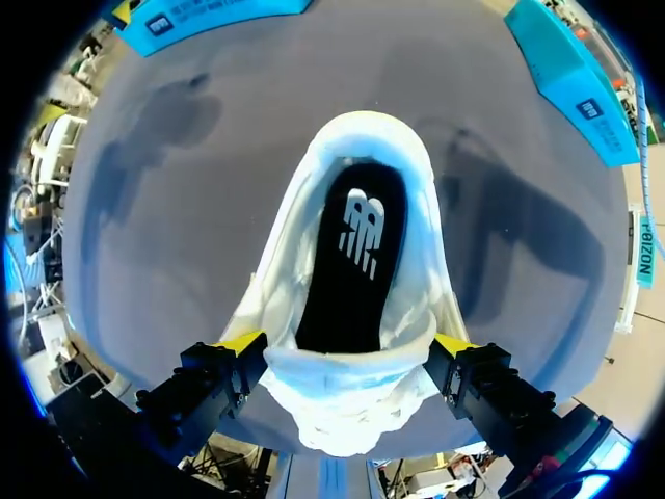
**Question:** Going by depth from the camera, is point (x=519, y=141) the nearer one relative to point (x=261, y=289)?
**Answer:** No

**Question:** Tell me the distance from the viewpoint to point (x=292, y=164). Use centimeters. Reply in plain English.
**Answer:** Point (x=292, y=164) is at a depth of 18.4cm.

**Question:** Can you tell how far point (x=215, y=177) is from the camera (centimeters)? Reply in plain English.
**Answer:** In this image, the depth of point (x=215, y=177) is roughly 18.1cm.

